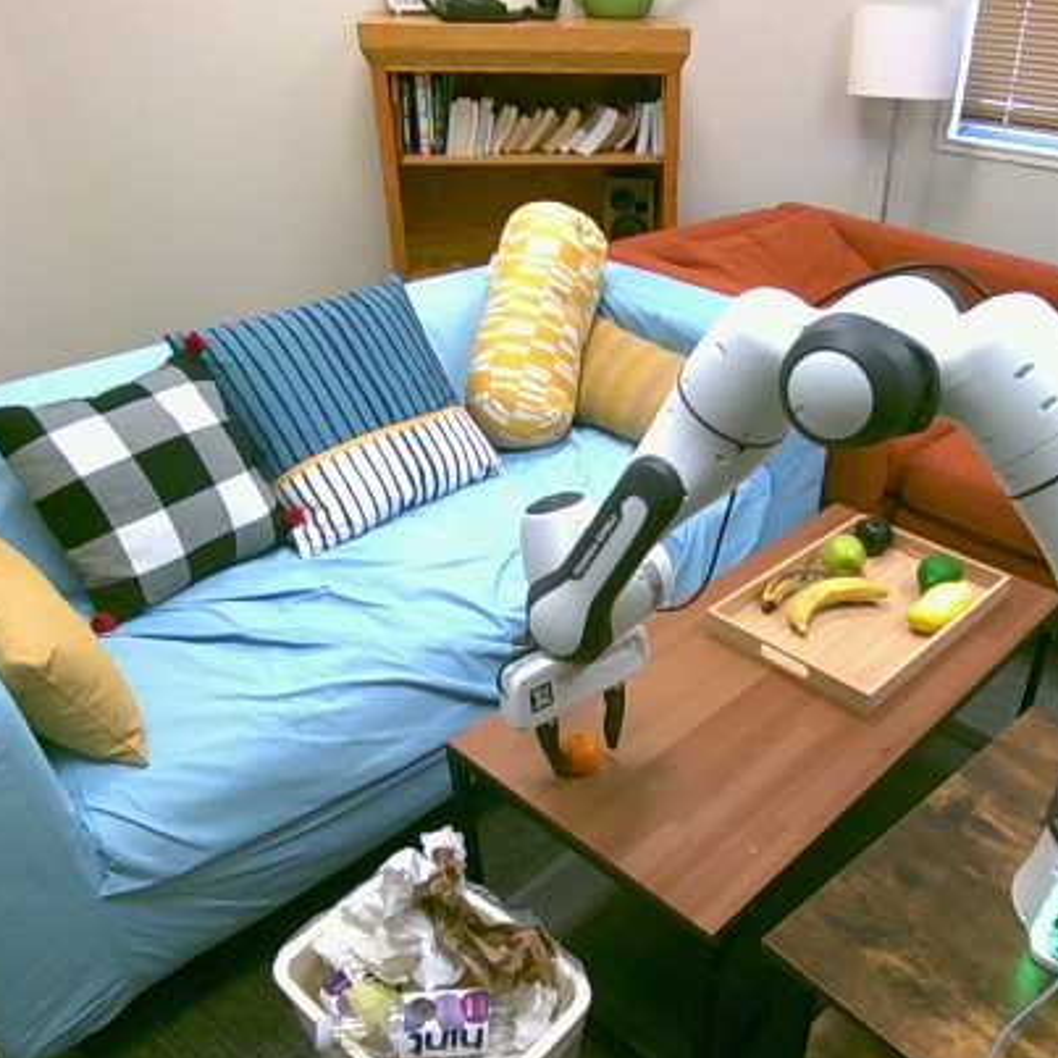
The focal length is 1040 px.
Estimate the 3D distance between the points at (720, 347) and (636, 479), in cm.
13.9
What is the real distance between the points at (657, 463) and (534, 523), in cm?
22.8
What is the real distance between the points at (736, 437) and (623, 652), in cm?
41.0
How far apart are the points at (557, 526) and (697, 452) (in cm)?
23.2
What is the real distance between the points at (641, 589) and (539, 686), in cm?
19.7
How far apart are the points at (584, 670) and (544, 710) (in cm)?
6.7
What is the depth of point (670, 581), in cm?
112.2
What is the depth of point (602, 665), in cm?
124.6
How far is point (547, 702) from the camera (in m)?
1.21
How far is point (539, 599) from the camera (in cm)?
104.4
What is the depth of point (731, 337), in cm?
88.8
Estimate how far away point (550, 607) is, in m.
1.04
